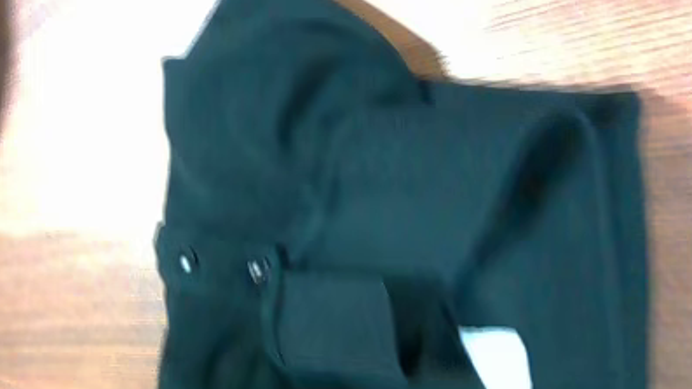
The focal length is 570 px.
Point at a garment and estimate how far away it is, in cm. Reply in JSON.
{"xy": [403, 208], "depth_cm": 20.1}
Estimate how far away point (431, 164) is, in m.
0.19
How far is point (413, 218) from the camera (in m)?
0.20
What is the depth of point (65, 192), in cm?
39.8
